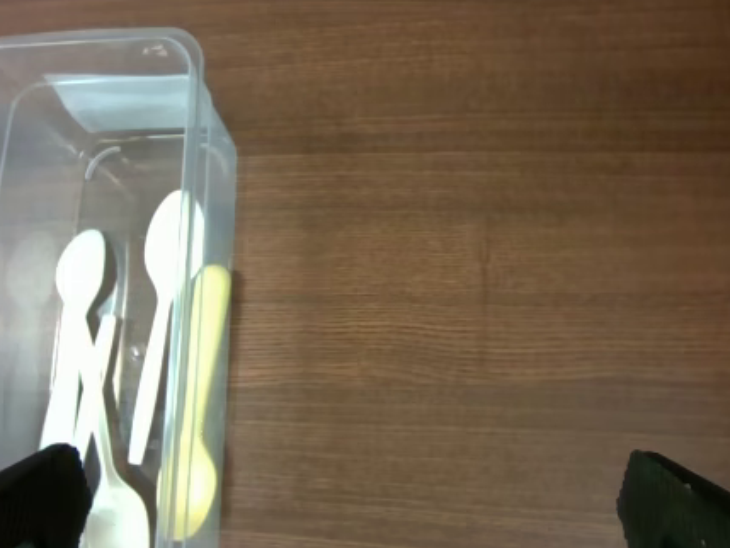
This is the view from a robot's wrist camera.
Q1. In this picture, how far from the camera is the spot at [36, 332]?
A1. 35.0 cm.

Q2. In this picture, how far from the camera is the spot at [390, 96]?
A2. 37.3 cm.

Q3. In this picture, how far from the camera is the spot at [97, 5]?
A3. 40.4 cm.

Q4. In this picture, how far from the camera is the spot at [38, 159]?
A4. 34.4 cm.

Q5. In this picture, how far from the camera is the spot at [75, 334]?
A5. 34.4 cm.

